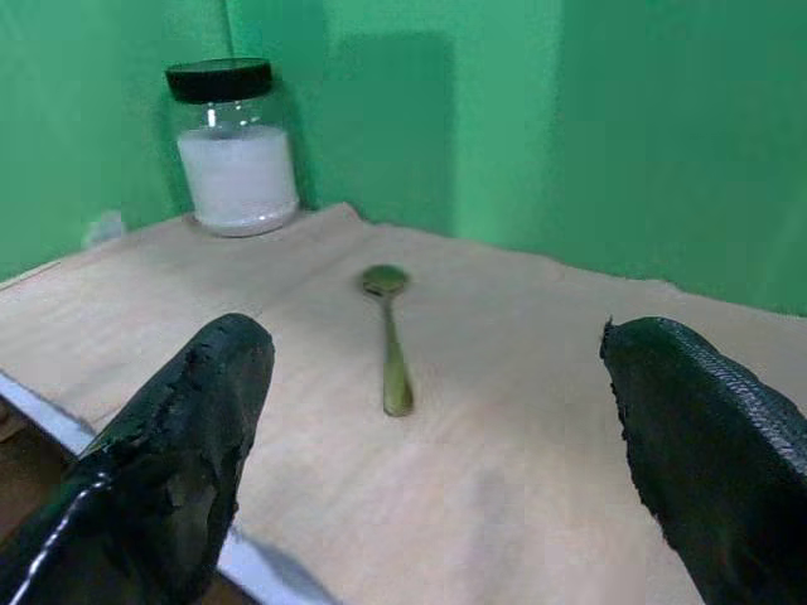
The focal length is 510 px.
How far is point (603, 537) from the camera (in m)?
0.211
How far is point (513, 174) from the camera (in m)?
0.411
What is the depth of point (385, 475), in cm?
24.3
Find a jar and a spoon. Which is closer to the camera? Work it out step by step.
Jar: pixel (236, 156), depth ≈ 47.2 cm
Spoon: pixel (385, 282), depth ≈ 40.6 cm
Comparison: 40.6 < 47.2
Closer: spoon
